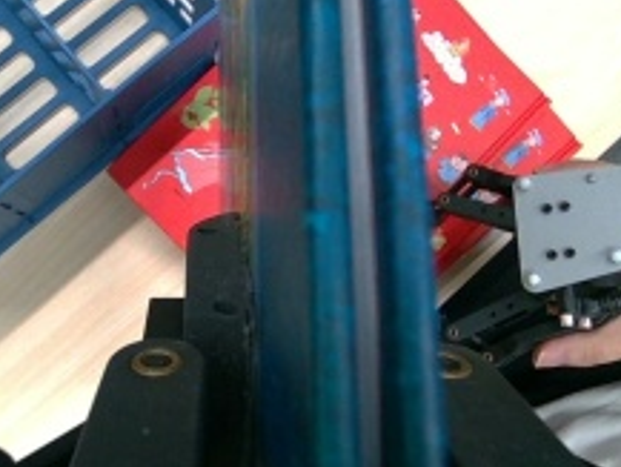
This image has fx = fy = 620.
What is the distance between the camera and the spot at pixel <24, 425> (millimeters)? Roughly is fine. Answer: Approximately 385 mm.
What is the distance between the camera and the spot at pixel <144, 70> (millimeters)? Roughly is fine. Answer: Approximately 324 mm.
What is the distance between the camera and the spot at pixel <513, 124> (millimeters)? Roughly is fine. Answer: Approximately 433 mm.
